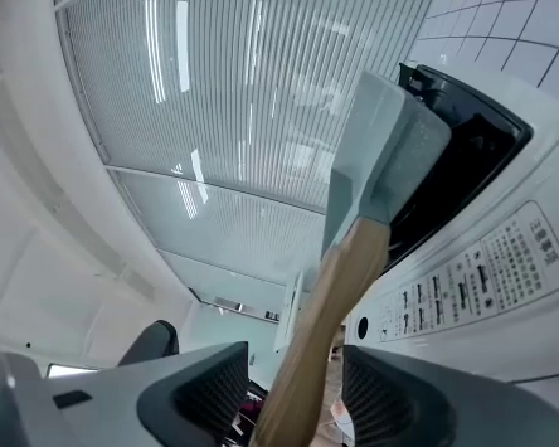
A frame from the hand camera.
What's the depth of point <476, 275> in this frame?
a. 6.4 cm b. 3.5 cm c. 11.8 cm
a
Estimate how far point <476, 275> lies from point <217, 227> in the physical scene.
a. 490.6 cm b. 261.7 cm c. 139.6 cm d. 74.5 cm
c
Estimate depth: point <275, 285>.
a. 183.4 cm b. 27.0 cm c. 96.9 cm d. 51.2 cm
a
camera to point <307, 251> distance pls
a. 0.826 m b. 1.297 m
b
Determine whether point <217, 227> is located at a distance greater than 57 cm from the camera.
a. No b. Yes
b
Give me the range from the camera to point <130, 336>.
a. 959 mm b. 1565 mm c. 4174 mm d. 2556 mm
d
